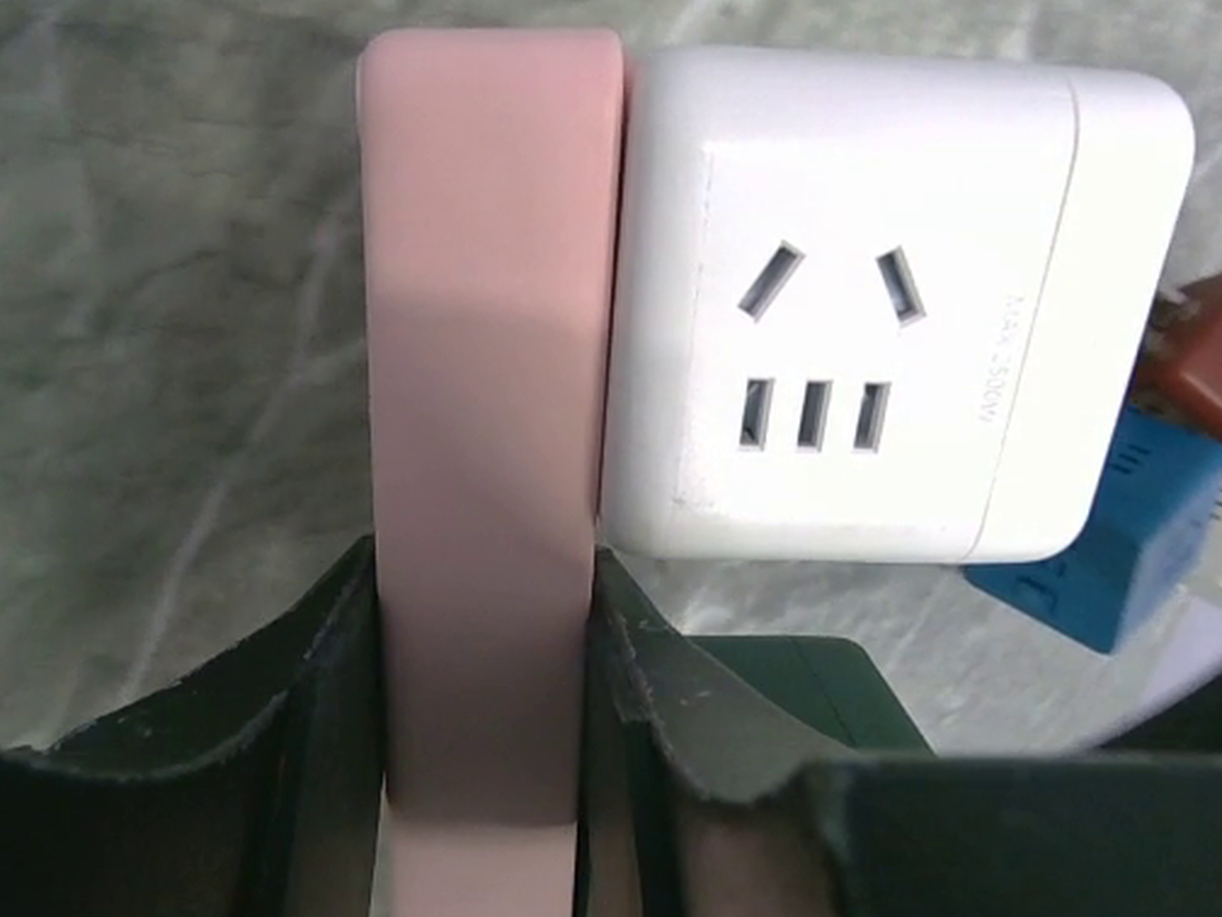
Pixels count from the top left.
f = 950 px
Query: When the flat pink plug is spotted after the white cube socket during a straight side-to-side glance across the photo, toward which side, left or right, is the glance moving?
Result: left
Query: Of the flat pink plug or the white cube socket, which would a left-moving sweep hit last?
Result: the flat pink plug
